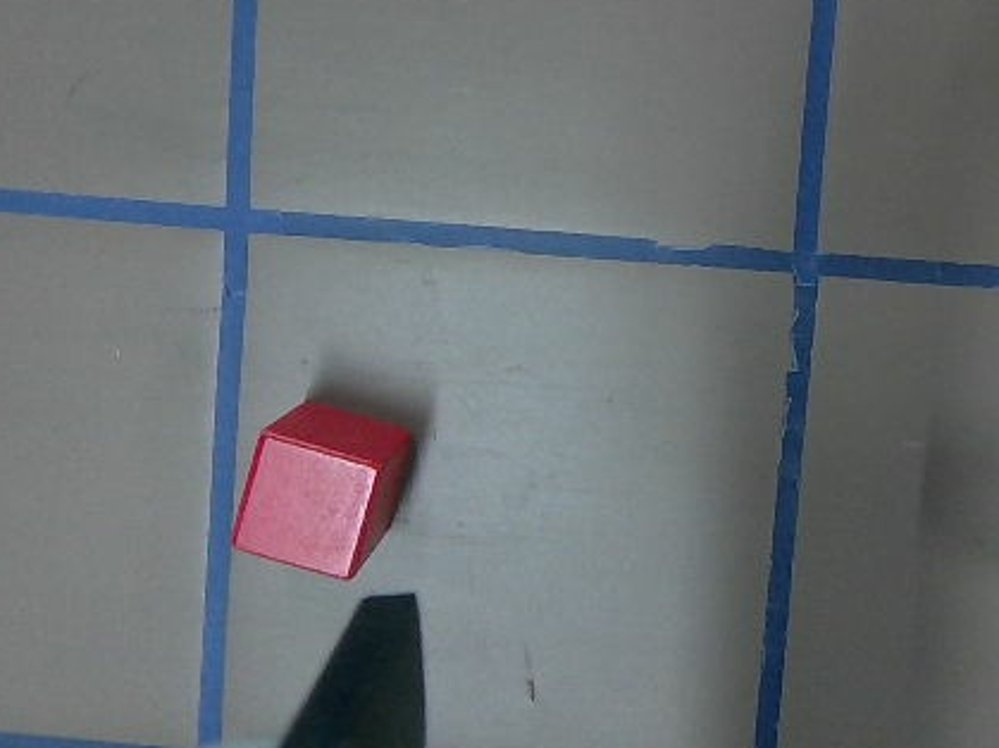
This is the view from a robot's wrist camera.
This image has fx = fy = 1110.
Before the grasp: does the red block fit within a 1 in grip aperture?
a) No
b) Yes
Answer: a)
